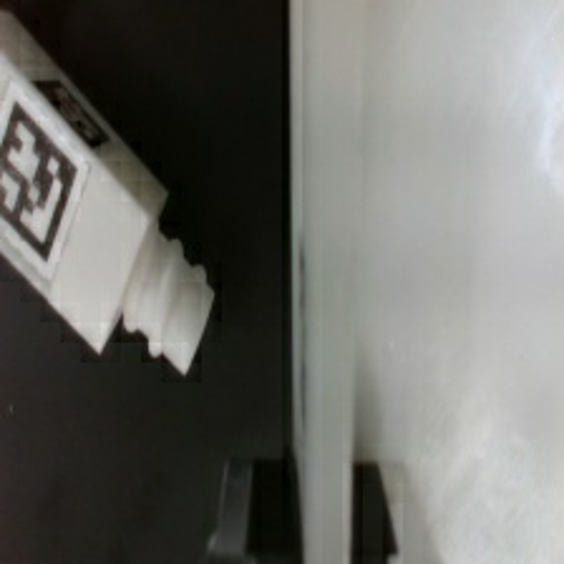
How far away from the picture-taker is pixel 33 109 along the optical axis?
0.12 meters

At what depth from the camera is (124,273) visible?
0.409ft

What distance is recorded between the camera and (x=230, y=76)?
148 mm

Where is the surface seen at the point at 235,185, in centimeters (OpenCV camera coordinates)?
(-2.0, -2.0, 15.4)

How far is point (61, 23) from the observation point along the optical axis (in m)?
0.14

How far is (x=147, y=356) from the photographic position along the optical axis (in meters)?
0.16

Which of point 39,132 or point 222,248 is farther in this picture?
point 222,248

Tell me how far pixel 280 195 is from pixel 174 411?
6.7 centimetres

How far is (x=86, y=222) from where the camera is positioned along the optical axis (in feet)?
0.40

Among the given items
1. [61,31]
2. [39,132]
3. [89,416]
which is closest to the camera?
[39,132]

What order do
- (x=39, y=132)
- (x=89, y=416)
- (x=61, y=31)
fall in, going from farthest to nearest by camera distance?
(x=89, y=416)
(x=61, y=31)
(x=39, y=132)

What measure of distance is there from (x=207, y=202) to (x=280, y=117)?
0.03 m

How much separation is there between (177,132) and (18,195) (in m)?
0.05

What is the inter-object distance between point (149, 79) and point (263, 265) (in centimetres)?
5.7

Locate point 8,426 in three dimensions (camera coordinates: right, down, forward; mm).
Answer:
(-112, 34, 160)

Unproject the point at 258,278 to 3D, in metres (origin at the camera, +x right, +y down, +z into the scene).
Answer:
(-0.011, 0.000, 0.160)

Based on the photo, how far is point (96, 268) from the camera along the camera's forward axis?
0.12 m

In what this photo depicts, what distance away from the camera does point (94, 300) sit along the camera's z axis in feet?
0.41

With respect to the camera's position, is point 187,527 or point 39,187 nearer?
point 39,187

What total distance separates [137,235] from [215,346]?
0.160 feet

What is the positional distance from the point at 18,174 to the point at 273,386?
0.323ft

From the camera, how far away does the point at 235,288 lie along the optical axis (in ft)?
0.52

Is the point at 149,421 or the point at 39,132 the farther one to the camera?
the point at 149,421
